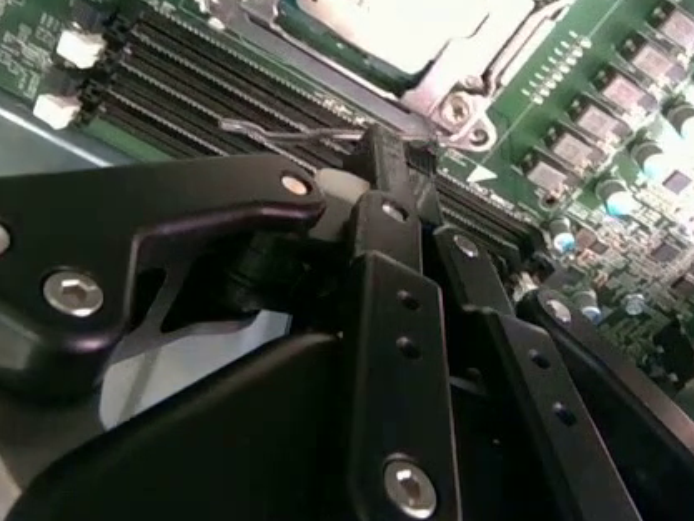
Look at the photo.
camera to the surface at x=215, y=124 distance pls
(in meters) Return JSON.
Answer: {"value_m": 0.189}
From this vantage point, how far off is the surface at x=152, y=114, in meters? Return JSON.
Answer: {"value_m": 0.189}
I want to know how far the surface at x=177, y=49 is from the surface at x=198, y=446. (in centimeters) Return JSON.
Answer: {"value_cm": 13.5}
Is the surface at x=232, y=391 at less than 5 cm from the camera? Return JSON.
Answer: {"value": false}
